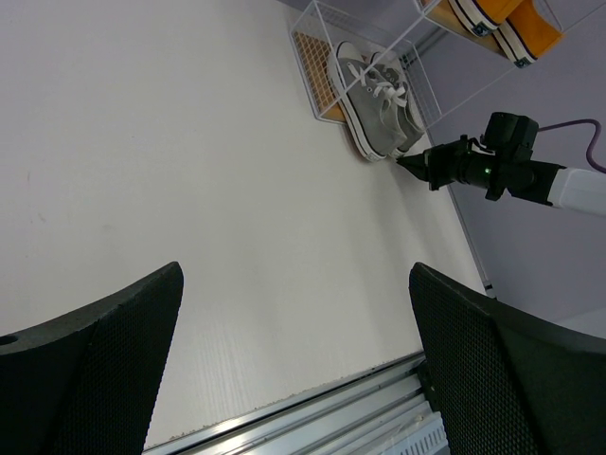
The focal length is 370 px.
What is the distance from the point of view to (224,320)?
1.361 ft

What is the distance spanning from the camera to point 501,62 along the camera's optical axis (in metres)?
0.848

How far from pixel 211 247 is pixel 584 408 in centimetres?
40.7

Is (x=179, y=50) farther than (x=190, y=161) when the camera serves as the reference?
Yes

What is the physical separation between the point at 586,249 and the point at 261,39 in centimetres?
74.1

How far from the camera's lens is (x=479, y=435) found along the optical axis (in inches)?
3.71

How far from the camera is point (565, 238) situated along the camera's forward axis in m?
0.757

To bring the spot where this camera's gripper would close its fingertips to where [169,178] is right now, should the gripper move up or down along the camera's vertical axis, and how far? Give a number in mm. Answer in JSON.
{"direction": "up", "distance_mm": 78}

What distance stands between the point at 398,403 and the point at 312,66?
0.580 m

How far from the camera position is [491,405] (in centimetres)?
8.8

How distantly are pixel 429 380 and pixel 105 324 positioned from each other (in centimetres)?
56.6

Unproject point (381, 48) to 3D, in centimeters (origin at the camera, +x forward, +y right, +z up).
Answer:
(91.5, 19.1, 44.7)

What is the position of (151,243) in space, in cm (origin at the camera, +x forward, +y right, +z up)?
(39.8, -16.3, -1.4)

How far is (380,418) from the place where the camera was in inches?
19.47

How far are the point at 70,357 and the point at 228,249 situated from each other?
37.7 centimetres

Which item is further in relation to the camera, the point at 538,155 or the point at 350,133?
the point at 538,155

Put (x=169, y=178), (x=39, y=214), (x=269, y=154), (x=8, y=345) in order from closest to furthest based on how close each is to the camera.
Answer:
1. (x=8, y=345)
2. (x=39, y=214)
3. (x=169, y=178)
4. (x=269, y=154)

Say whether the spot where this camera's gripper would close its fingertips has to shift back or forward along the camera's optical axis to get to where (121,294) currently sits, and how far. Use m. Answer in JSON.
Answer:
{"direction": "back", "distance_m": 0.040}

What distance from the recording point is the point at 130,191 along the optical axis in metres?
0.404

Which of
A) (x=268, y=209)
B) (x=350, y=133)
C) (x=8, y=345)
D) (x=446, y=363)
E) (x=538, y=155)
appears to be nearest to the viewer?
(x=8, y=345)

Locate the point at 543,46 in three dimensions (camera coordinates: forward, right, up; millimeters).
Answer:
(568, 371, 282)

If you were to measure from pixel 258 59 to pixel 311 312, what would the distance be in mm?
419

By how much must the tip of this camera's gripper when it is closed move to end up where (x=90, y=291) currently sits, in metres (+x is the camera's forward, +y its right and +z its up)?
(0.197, -0.197, -0.040)

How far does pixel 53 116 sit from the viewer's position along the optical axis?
1.260ft

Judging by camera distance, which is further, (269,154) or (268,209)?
(269,154)

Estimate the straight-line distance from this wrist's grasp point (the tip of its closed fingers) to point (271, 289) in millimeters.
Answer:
324

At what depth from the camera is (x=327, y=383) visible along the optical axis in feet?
1.528
